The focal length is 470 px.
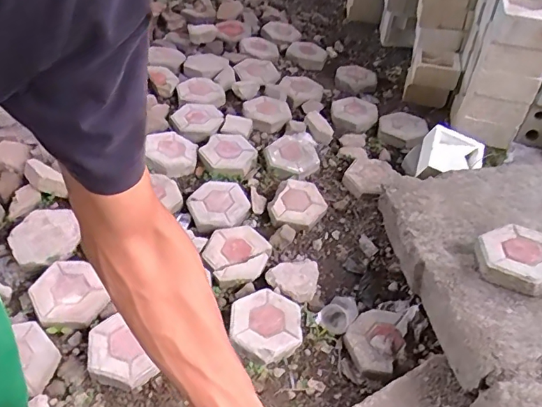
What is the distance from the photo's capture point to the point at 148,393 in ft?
3.890

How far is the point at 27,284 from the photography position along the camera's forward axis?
1.349 meters

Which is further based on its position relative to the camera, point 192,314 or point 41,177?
point 41,177

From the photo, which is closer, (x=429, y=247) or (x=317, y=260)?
(x=429, y=247)

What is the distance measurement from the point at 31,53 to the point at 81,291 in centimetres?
119.2

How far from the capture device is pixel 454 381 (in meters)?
1.122

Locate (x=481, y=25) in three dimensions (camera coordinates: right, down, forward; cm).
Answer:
(67.0, -56.9, 150.9)

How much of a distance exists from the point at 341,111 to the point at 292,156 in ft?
1.245

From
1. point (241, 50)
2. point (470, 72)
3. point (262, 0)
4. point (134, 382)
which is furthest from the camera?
point (262, 0)

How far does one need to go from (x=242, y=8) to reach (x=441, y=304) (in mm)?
1797

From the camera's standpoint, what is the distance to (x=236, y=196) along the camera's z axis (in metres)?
1.571

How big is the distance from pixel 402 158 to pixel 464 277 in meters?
0.621

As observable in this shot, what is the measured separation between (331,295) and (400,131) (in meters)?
0.713

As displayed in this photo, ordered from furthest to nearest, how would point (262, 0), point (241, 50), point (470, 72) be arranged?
point (262, 0) > point (241, 50) > point (470, 72)

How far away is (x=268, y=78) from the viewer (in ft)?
6.578

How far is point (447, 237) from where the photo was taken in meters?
1.309

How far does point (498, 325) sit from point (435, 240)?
0.288 m

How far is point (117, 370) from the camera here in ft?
3.860

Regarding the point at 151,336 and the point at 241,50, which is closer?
the point at 151,336

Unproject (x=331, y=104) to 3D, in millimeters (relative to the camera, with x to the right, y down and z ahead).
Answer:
(254, -411, 1972)

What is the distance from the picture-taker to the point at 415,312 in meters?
1.353

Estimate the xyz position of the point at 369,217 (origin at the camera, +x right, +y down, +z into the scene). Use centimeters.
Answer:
(32.8, 4.6, 157.6)

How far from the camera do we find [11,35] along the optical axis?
0.782ft
